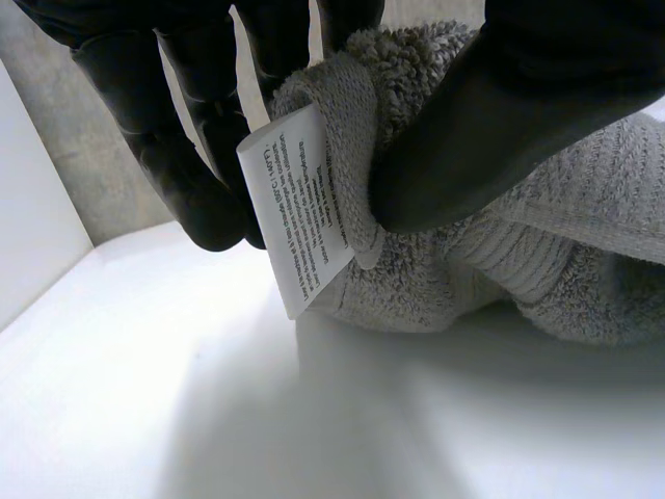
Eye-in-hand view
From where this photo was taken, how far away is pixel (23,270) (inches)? Estimated at 18.2 in.
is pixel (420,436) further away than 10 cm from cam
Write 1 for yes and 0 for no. 1
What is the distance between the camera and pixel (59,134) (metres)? 0.590 m or so.
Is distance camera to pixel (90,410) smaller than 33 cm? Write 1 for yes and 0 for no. 1
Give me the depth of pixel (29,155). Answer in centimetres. Somewhere near 54.1 cm.
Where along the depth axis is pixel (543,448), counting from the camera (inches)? Approximately 6.2 in.
